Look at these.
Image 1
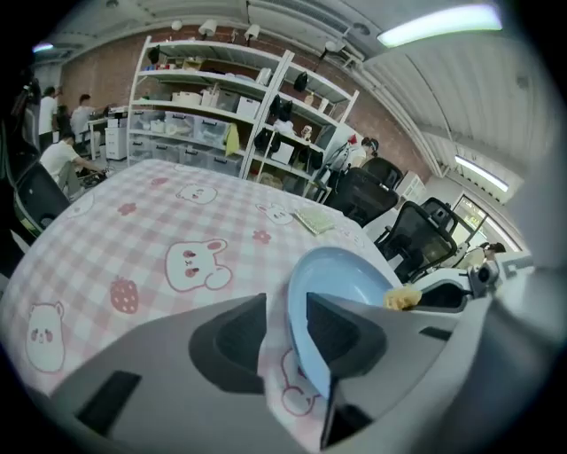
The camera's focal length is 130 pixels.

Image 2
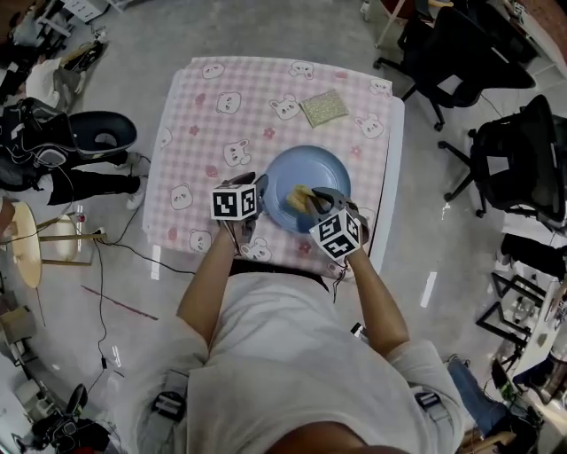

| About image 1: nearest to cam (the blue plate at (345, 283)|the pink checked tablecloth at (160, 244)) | pink checked tablecloth |
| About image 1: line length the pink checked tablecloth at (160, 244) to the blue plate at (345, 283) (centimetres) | 27.0 |
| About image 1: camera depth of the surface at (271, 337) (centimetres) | 11.9 |
